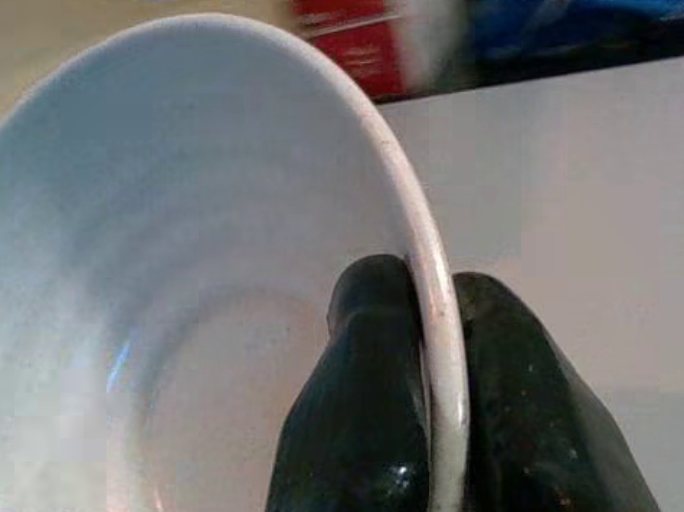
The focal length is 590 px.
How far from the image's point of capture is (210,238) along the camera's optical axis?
145 millimetres

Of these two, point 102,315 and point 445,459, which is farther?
point 102,315

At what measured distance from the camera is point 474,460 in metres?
0.06

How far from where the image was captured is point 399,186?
3.13 inches

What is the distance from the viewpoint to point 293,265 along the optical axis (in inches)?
5.19

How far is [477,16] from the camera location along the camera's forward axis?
0.84m

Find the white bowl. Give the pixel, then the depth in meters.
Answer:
(167, 327), 0.152 meters

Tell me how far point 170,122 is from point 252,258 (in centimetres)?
3.6

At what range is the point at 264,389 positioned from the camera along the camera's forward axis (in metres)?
0.13

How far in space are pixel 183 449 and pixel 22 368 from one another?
1.93 inches

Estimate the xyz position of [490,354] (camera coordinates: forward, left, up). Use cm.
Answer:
(6.7, -1.7, -1.2)

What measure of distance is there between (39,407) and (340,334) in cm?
11.5

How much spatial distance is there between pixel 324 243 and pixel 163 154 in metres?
0.05

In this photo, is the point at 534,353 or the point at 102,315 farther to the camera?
the point at 102,315

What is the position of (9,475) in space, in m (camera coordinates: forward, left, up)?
(0.149, 0.081, -0.054)

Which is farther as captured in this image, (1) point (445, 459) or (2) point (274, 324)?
(2) point (274, 324)

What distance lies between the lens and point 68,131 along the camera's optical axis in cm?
14.0

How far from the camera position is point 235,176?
13.5cm
